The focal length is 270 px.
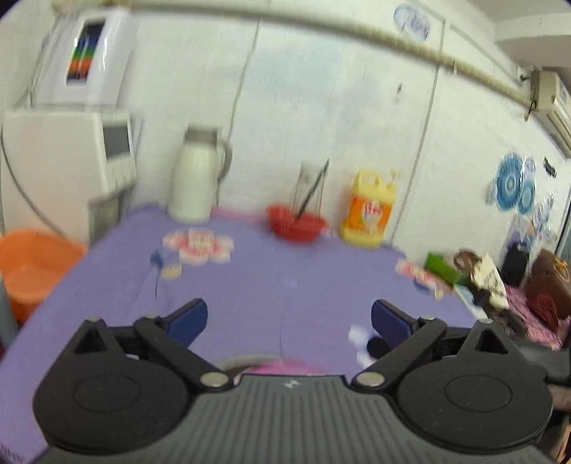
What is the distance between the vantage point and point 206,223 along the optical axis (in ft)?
2.28

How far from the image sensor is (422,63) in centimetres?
75.1

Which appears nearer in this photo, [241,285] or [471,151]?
[241,285]

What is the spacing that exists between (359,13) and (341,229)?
77.1 centimetres

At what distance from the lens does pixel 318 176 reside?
723 millimetres

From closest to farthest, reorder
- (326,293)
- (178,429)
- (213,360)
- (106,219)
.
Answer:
(178,429) → (213,360) → (326,293) → (106,219)

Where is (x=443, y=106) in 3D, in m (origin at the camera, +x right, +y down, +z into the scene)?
(0.580, -0.510, 0.827)

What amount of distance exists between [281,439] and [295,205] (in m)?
0.70

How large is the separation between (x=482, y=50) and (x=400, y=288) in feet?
3.74

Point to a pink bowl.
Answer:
[278, 364]

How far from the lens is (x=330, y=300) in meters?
0.49

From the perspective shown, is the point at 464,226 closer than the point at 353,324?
No

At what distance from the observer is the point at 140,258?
1.445 feet

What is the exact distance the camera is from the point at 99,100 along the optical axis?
46.3 centimetres

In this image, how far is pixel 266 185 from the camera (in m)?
0.83

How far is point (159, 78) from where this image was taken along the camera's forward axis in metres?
0.63

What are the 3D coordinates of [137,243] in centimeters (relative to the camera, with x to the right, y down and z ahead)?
(-32.6, 1.4, 48.7)

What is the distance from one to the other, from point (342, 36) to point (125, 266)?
892mm
